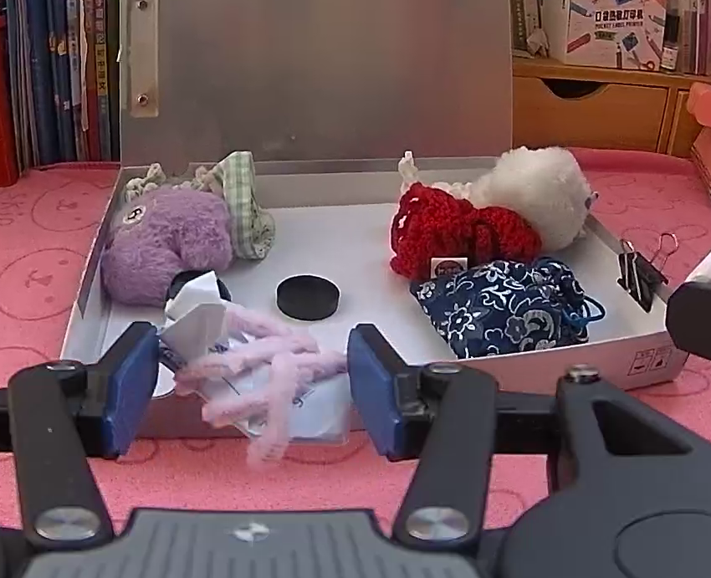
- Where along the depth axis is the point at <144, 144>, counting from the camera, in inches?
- 17.4 inches
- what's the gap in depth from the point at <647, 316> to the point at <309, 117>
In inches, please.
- 5.9 inches
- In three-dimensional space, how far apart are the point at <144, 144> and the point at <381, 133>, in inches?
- 7.3 inches
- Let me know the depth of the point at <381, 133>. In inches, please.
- 19.1 inches
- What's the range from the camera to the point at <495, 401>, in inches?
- 3.9 inches
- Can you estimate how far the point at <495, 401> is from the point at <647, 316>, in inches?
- 10.4 inches
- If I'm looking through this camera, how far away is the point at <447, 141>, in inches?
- 19.4 inches
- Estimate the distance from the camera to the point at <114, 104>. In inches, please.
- 18.1 inches
